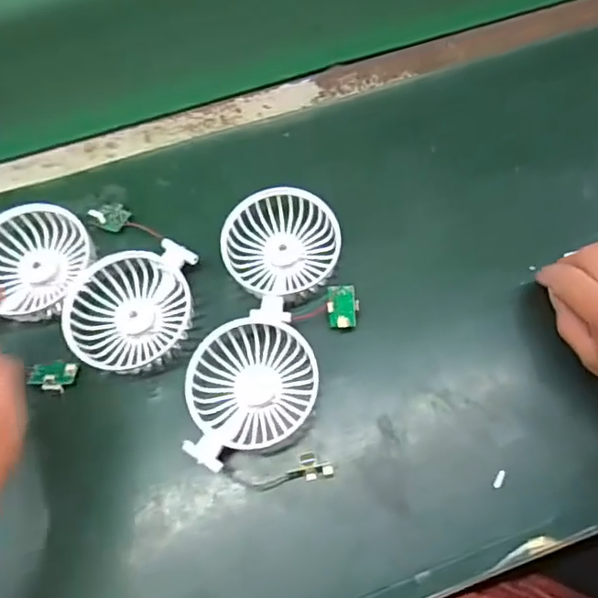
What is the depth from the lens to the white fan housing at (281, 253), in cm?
45.4
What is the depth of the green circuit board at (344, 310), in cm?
43.4
